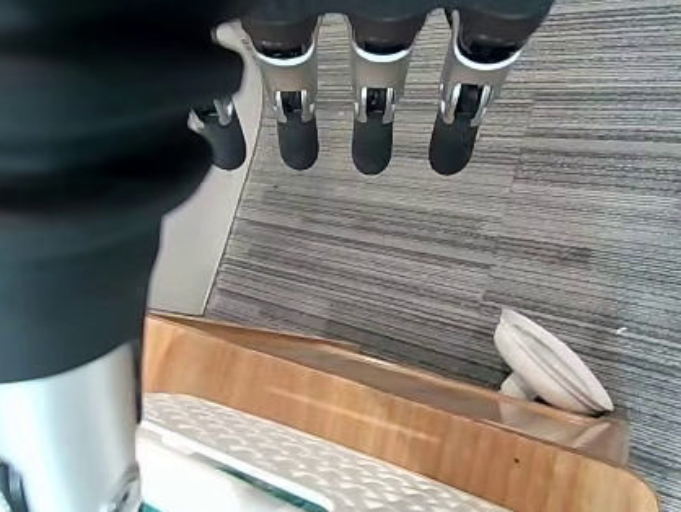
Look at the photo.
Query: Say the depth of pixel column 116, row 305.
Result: 66mm
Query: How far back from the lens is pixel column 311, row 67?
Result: 150mm
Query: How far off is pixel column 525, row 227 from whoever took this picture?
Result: 617mm
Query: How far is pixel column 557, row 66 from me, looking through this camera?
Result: 640mm
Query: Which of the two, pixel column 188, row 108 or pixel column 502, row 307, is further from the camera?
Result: pixel column 502, row 307
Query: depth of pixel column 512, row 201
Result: 632mm
